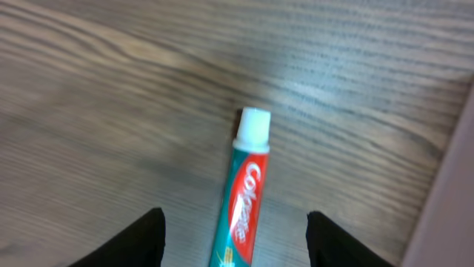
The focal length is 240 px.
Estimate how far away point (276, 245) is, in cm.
15.8
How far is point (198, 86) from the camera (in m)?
0.148
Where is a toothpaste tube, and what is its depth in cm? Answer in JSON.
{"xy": [232, 248], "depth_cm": 14.1}
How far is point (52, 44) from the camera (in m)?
0.150
